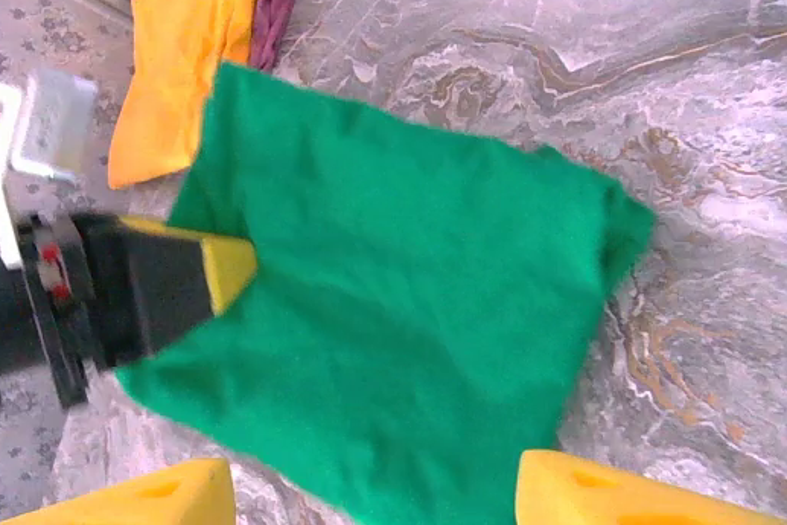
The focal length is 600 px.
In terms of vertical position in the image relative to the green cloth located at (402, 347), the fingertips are further down.
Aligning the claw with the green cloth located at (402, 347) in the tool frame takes 1 cm to the right and 8 cm down.
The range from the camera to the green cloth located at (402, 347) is 27 cm.
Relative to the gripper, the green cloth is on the right.
